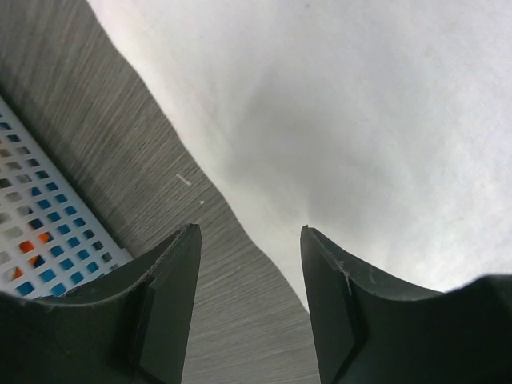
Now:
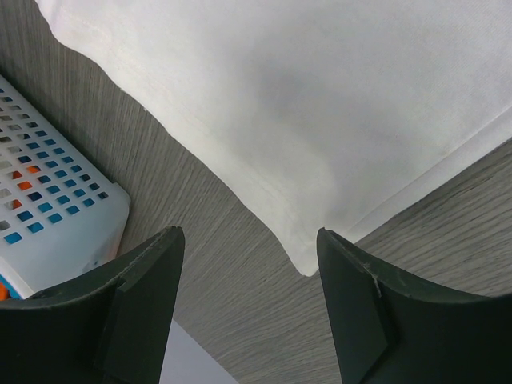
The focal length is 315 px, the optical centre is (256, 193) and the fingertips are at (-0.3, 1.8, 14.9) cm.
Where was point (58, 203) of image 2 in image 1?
[61, 269]
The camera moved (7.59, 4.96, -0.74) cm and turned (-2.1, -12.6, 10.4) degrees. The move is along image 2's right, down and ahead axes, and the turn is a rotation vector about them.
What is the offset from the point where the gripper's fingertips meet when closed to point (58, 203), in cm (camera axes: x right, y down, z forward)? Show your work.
Match in image 1: (61, 269)
Lens distortion: small
With the camera's turn undone = (61, 269) rotated by (2.1, 12.6, -10.4) degrees = (161, 275)
Disparity in x = 161 - 58 = 103 px
Pixels from centre = 161 - 256 = -95 px
Depth = (focal length * move right - pixels from centre * move ahead) / disparity = (315 * 7.59 - (-95) * (-0.74)) / 103 = (2390.85 - 70.3) / 103 = 2320.55 / 103 = 22.5 cm
Right of the camera: about -14.4 cm
Down from the camera: about 0.7 cm
From the fingertips = (right, down, depth) - fingertips = (-14.4, 0.7, 22.5) - (-0.3, 1.8, 14.9) = (-14.1, -1.1, 7.6) cm
Between the fingers? no
